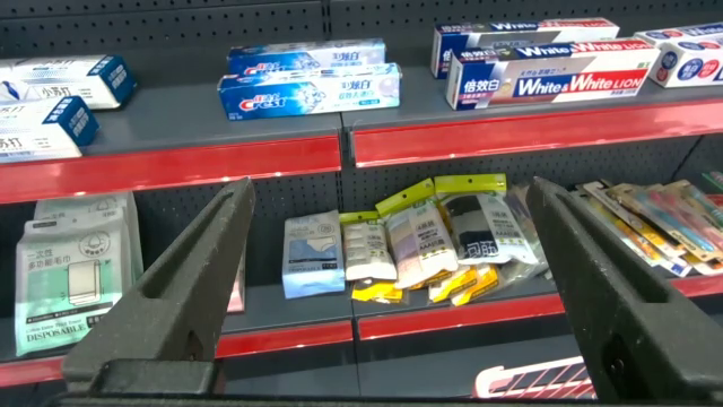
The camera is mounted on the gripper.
> Please work out how wide the box at 353,88 is. (Unit: cm) Answer in JSON.
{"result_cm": 4.7}
> Say the depth of the box at 353,88. (Unit: cm) Answer in JSON.
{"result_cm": 41.6}
> how long is the box at 353,88 actually, not in the image
(Unit: cm) Answer in JSON.
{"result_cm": 20.0}
